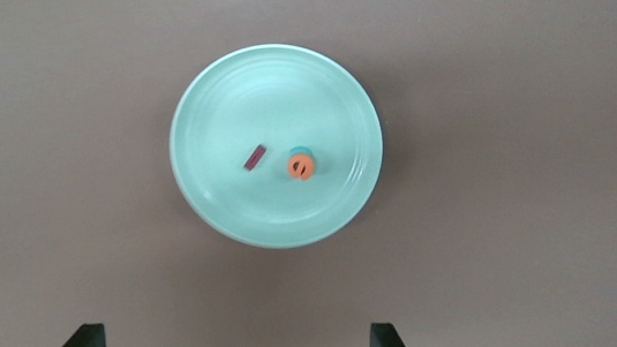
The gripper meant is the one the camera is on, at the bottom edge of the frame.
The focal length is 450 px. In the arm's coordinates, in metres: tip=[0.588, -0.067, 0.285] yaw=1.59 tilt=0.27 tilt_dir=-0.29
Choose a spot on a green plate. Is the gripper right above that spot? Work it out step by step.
Green plate: at (224, 103)
Spot straight below the gripper: (280, 130)
Error right in the image ≈ -0.053 m
Error up in the image ≈ 0.027 m
Image right, in the arm's axes = (cos(yaw), sin(yaw)) = (cos(1.59), sin(1.59)) = (-0.019, 1.000)
Image up, in the arm's axes = (-sin(yaw), cos(yaw)) = (-1.000, -0.019)
Move = error right * image right + error up * image up = -0.053 * (-0.019, 1.000) + 0.027 * (-1.000, -0.019) = (-0.026, -0.054) m
New position = tip + move = (0.588, -0.067) + (-0.026, -0.054) = (0.562, -0.121) m
Length of the move = sqrt((-0.026)^2 + (-0.054)^2) = 0.060 m
Lined up (within 0.02 m)? 0.060 >= 0.02, so no
